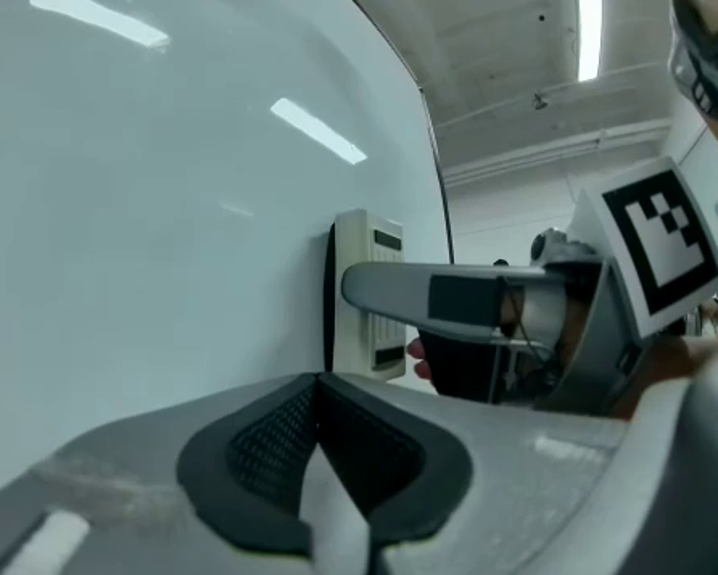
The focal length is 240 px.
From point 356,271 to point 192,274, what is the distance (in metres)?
0.09

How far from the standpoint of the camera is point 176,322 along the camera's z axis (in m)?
0.09

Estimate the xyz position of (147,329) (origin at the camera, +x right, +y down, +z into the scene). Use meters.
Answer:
(-0.089, 0.022, 0.081)

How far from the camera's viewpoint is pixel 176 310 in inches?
3.63

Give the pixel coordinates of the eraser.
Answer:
(353,340)

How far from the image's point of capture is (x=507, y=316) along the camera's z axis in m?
0.11

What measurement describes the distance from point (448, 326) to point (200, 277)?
0.12 meters

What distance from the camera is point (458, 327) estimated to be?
0.11 meters

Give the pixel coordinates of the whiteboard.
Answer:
(60, 234)

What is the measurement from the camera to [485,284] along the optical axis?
0.348ft

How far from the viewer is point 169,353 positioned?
90mm

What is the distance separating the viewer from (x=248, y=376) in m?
0.12

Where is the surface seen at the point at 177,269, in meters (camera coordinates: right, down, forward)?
(-0.083, -0.006, 0.092)

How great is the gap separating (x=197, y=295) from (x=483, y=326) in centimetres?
13.3

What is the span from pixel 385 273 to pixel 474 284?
42mm

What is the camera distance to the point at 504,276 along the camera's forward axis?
10.5 centimetres
